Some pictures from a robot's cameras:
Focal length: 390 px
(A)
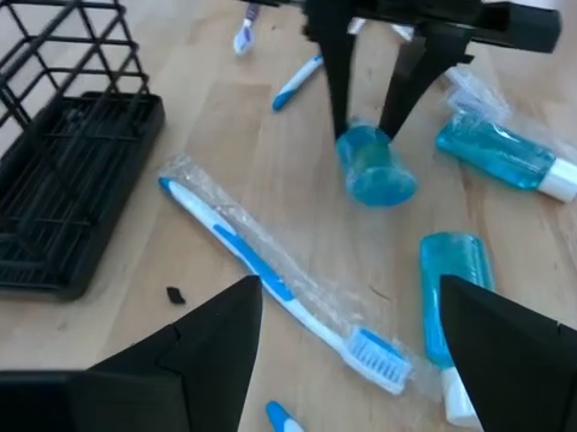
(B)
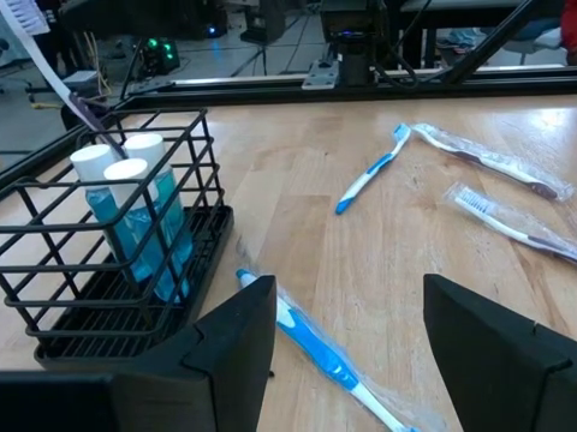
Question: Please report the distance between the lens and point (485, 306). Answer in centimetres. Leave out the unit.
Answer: 8

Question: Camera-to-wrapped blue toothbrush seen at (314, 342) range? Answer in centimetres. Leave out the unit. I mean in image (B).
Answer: 21

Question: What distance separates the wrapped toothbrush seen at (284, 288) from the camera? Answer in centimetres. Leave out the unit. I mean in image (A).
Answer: 20

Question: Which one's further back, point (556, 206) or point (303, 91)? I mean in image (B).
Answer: point (303, 91)

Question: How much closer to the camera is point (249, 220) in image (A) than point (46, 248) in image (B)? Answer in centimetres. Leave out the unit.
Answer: 11

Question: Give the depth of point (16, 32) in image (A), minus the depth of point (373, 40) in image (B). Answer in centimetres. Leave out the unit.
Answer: -20

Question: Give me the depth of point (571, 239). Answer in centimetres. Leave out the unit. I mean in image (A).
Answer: 22

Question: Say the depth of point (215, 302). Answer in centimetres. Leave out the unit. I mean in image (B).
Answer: 26

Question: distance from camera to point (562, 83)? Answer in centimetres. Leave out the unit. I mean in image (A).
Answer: 31

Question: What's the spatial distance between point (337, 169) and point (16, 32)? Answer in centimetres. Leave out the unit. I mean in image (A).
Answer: 34

